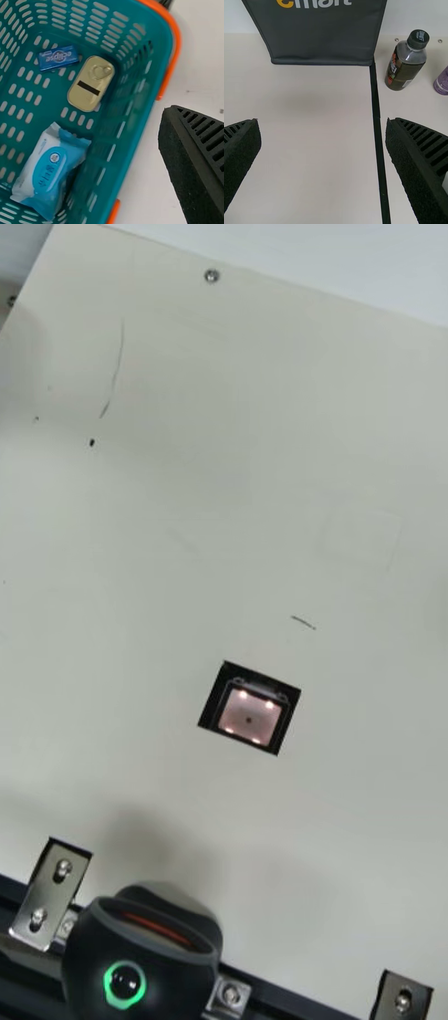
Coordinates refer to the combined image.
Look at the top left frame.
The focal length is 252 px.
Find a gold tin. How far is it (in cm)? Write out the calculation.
Location: (92, 83)
Edge pixels: (77, 108), (105, 59)
Size in the image = √((105 − 77)² + (108 − 59)²) = 56 px
True size ≈ 10.3 cm
Depth = focal length × true size ÷ size in the image = 252 × 10.3 ÷ 56 = 46.4 cm
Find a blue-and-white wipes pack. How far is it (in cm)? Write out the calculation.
Location: (49, 172)
Edge pixels: (30, 207), (70, 133)
Size in the image = √((70 − 30)² + (207 − 133)²) = 84 px
True size ≈ 14.0 cm
Depth = focal length × true size ÷ size in the image = 252 × 14.0 ÷ 84 = 42.0 cm
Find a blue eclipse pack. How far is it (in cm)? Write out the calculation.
Location: (57, 58)
Edge pixels: (38, 62), (77, 53)
Size in the image = √((77 − 38)² + (62 − 53)²) = 40 px
True size ≈ 7.6 cm
Depth = focal length × true size ÷ size in the image = 252 × 7.6 ÷ 40 = 47.9 cm
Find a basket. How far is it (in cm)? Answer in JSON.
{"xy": [128, 162], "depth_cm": 28.0}
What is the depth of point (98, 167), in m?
0.352
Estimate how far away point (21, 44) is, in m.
0.481
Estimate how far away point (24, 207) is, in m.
0.429
